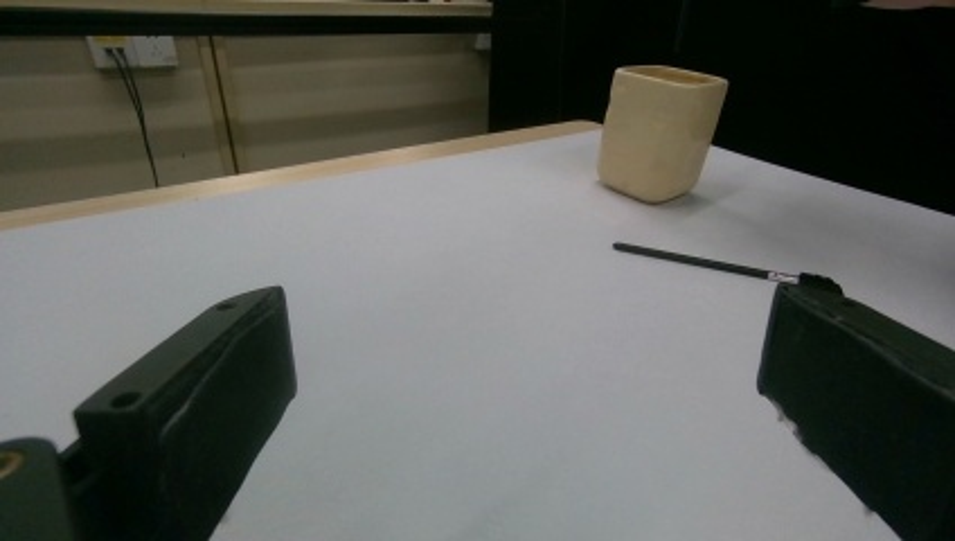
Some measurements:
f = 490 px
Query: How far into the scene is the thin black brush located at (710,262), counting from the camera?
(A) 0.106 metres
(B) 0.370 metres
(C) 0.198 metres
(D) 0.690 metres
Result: B
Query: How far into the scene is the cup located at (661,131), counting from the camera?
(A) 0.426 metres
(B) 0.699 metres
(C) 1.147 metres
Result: A
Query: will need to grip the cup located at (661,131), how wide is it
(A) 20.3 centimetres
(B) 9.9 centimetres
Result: B
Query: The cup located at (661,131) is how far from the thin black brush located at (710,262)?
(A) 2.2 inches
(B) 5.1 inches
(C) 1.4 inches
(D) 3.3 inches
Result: B
